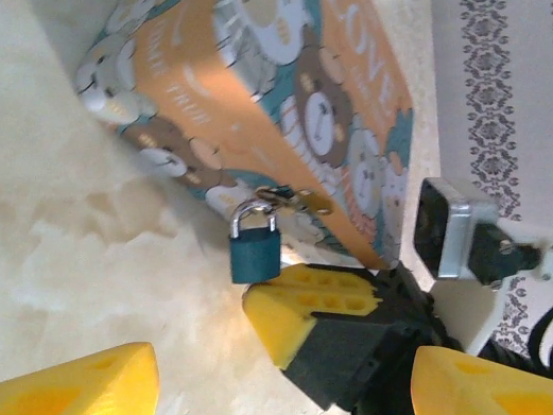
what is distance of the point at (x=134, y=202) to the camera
The camera is 17.8 centimeters from the point at (x=134, y=202).
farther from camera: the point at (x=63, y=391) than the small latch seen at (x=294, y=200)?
no
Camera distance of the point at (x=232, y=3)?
I'd estimate 12.4 centimeters.
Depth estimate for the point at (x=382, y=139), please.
The depth is 22.7 centimeters.
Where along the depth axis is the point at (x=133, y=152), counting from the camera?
It's 17.9 centimeters away.
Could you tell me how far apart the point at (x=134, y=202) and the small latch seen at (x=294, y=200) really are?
About 6.8 centimeters.
